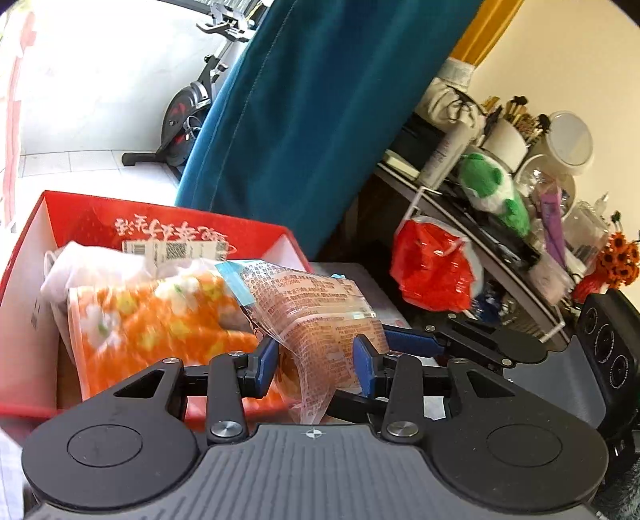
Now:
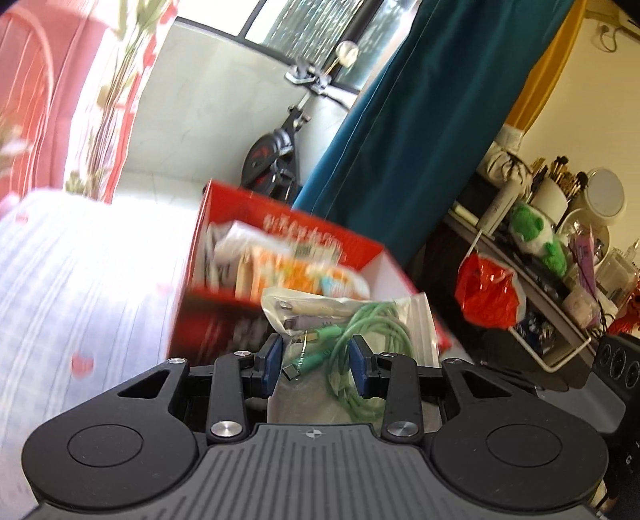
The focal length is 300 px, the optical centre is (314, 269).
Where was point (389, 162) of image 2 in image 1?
[291, 111]
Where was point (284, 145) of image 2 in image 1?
[201, 98]
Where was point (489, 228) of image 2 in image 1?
[432, 181]
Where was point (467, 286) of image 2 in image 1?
[405, 262]
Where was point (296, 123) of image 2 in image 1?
[213, 73]
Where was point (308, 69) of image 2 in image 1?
[225, 14]
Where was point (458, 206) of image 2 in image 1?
[392, 157]
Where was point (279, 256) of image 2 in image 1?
[118, 288]
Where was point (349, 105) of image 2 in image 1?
hidden
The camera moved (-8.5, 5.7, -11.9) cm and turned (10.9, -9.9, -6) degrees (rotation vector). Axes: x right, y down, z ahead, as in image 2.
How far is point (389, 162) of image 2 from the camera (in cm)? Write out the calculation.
In image 1: (291, 111)
Lens distortion: too large to triangulate
Depth by eye ~ 52.6 cm
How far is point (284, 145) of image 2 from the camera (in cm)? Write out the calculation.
In image 1: (201, 98)
Lens distortion: too large to triangulate
Depth by eye ~ 158.3 cm
